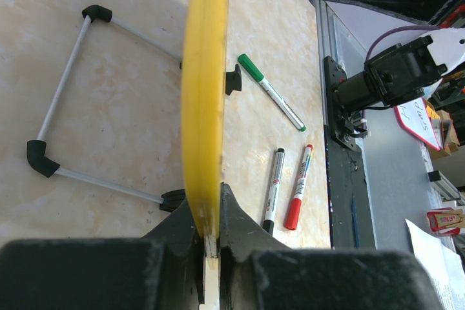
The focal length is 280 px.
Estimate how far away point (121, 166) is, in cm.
21.6
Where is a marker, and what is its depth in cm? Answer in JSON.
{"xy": [281, 103], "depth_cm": 38.6}
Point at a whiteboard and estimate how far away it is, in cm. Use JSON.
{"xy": [412, 115], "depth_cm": 77.1}
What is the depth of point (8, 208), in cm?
16.4
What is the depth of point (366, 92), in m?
0.46
